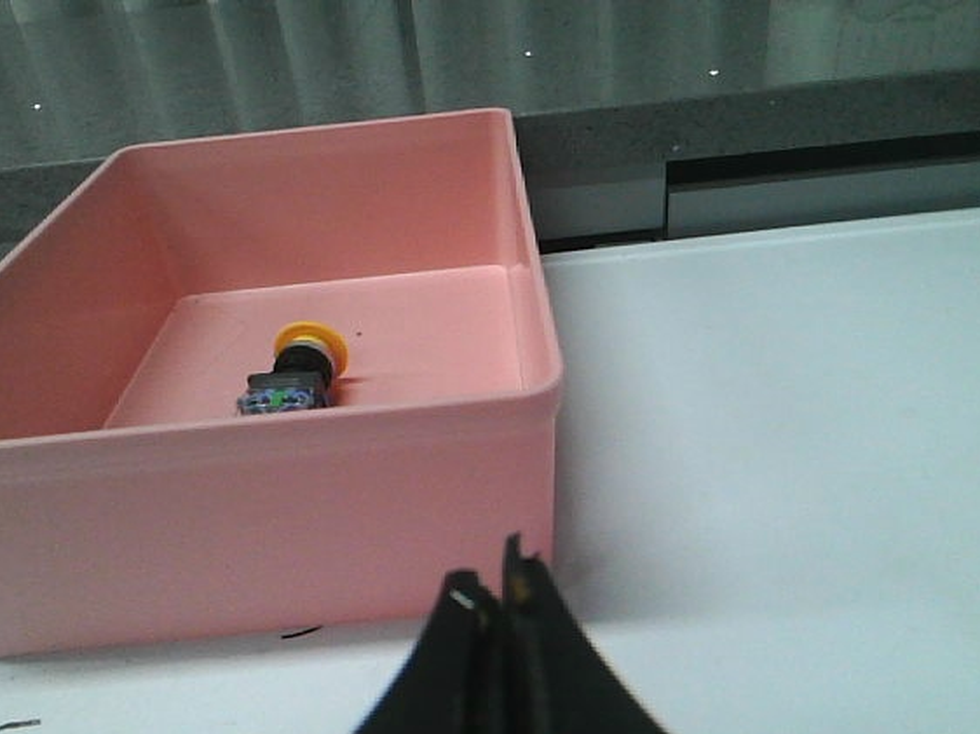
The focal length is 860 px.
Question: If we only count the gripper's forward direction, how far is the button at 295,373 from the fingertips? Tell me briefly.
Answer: Roughly 11.6 in ahead of the tips.

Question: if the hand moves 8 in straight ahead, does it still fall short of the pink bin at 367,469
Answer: no

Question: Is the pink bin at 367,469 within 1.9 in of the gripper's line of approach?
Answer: no

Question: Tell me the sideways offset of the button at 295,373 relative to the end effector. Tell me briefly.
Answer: 3.8 in left to line up with the button at 295,373.

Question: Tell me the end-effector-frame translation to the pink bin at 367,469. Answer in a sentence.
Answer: In gripper coordinates, the offset from the fingertips to the pink bin at 367,469 is 1.6 in left, 1.9 in down and 6.0 in forward.

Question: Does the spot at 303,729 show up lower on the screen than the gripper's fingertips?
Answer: Yes.

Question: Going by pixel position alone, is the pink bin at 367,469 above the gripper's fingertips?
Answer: Yes.

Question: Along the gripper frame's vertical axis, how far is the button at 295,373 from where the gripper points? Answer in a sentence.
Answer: The gripper's vertical error to the button at 295,373, expressed in its own frame, is 2.5 in down.

